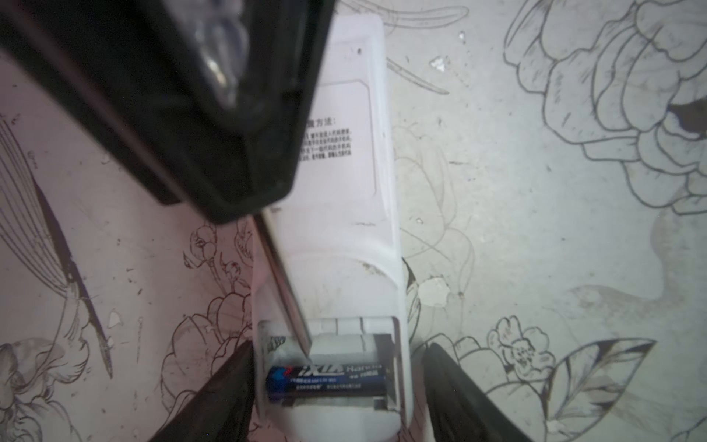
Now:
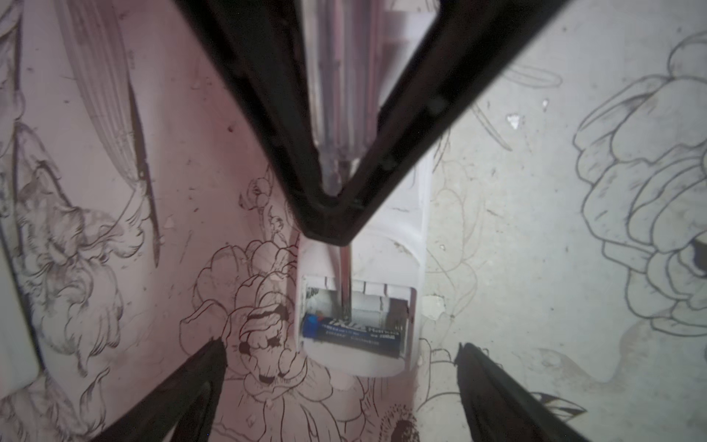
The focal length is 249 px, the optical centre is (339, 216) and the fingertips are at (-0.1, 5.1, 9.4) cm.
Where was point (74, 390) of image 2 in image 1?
out of view
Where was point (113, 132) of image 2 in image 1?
[29, 243]
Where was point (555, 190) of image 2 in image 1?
[509, 113]
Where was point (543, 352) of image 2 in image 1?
[576, 292]
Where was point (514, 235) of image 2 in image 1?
[488, 176]
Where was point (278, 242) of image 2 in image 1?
[240, 291]
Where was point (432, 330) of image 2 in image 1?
[446, 320]
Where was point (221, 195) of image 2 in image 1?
[163, 263]
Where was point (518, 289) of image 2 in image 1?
[518, 233]
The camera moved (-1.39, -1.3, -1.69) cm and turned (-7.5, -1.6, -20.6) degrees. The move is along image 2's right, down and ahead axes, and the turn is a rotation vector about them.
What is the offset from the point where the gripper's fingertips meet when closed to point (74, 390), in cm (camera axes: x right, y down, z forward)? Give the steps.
Same point in image 1: out of view, so can't triangulate
Depth: about 15.0 cm
Right of the camera: about -16.0 cm
Down from the camera: about 9.9 cm
Offset = (right, down, depth) - fingertips = (-16.0, 9.9, 15.0) - (-0.1, 5.1, 9.4) = (-15.9, 4.8, 5.6) cm
Between the fingers? no
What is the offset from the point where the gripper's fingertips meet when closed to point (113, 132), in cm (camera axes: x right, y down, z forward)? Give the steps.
Same point in image 1: (29, 243)
Lens distortion: small
With the camera's turn undone = (29, 243) rotated by (7.5, 1.6, 20.6) degrees = (55, 102)
Parallax in x = 55 - 113 = -58 px
Pixels from centre = 55 - 339 = -284 px
Depth = (focal length * move right - pixels from centre * move ahead) / parallax = (249 * (-1.39) - (-284) * (-1.69)) / (-58) = (-346.11 - 479.96) / (-58) = -826.07 / (-58) = 14.2 cm
Right of the camera: about -12.9 cm
Down from the camera: about -4.5 cm
Offset = (right, down, depth) - fingertips = (-12.9, -4.5, 14.2) - (-0.1, 5.1, 9.4) = (-12.8, -9.6, 4.8) cm
Between the fingers? no
